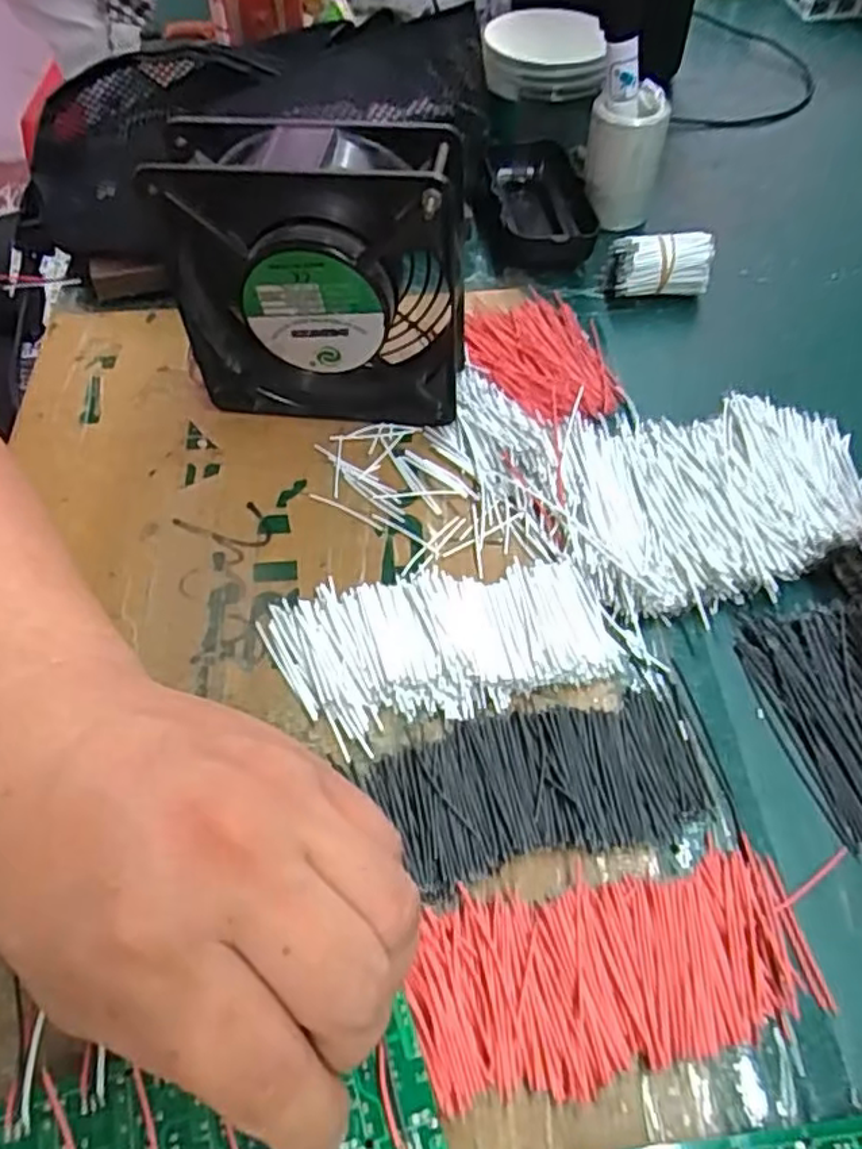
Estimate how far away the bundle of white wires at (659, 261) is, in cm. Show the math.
Endpoints: (607, 266), (713, 263)
Actual size ≈ 5.7 cm
Apparent size = √((713 - 607)² + (266 - 263)²) = 106 px
Focal length ≈ 770 px
Distance = focal length · actual size / apparent size = 770 · 5.7 / 106 = 41.4 cm
